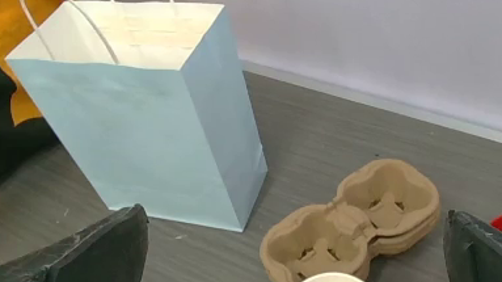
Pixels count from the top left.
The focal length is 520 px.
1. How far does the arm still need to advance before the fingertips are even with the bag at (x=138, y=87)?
0.305 metres
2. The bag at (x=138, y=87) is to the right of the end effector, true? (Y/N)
N
